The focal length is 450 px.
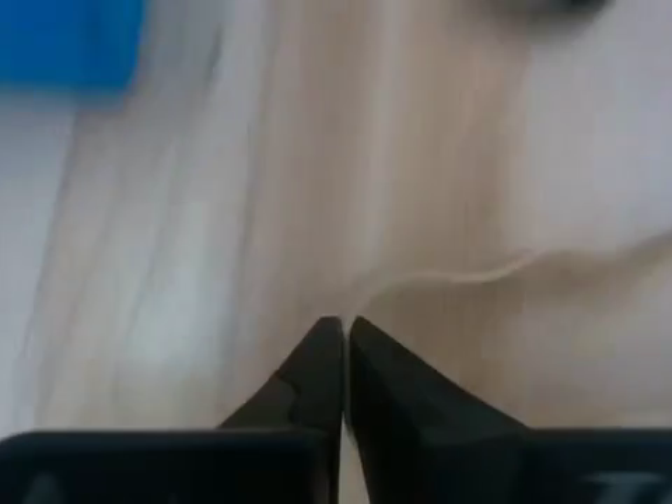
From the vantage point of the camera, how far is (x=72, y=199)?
126 millimetres

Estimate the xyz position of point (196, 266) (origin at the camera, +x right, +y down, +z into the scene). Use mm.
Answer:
(-40, 4, 126)

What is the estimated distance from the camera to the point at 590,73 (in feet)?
0.498

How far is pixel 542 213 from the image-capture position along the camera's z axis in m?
0.141

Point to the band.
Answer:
[471,276]

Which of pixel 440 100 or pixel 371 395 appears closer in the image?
pixel 371 395

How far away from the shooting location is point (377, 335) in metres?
0.094

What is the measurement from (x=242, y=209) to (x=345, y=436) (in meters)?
0.069

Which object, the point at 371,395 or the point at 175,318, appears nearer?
the point at 371,395

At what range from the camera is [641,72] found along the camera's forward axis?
6.06 inches

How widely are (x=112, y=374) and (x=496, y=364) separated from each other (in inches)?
4.17

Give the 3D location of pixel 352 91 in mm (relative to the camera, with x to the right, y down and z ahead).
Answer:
(5, -50, 142)

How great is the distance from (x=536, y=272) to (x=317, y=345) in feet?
0.264

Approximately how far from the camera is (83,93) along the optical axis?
0.131m

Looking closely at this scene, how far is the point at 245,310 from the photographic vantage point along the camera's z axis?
0.125 metres

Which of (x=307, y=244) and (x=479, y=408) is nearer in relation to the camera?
(x=479, y=408)

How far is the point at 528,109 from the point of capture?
147mm

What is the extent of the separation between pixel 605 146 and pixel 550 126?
0.72 inches
